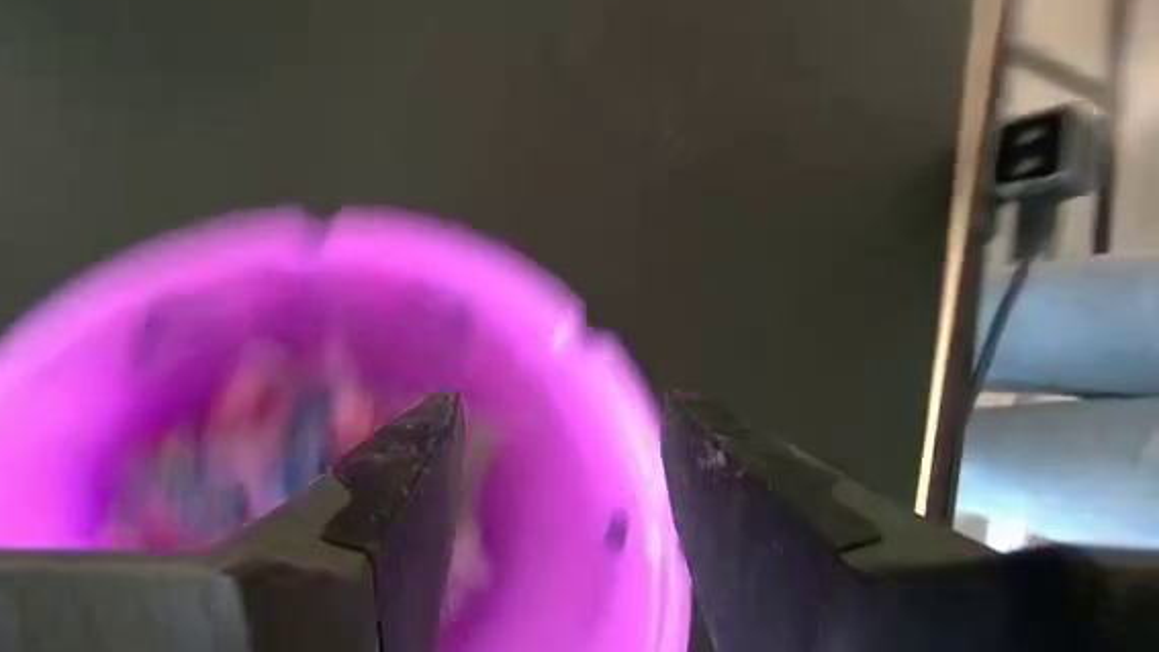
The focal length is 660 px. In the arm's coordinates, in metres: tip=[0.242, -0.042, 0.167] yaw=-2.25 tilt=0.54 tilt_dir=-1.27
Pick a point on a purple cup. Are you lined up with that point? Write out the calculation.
Purple cup: pixel (579, 407)
Spot straight below the gripper: (401, 391)
Error right in the image ~ 0.036 m
Error up in the image ~ -0.002 m
Image right, in the arm's axes = (cos(yaw), sin(yaw)) = (cos(-2.25), sin(-2.25)) = (-0.628, -0.778)
Image up, in the arm's axes = (-sin(yaw), cos(yaw)) = (0.778, -0.628)
Move = error right * image right + error up * image up = 0.036 * (-0.628, -0.778) + (-0.002) * (0.778, -0.628) = (-0.024, -0.027) m
Target = tip + move = (0.242, -0.042) + (-0.024, -0.027) = (0.218, -0.069) m
Distance to move = sqrt((-0.024)**2 + (-0.027)**2) = 0.036 m
Lined up (within 0.02 m)? 0.036 >= 0.02, so no
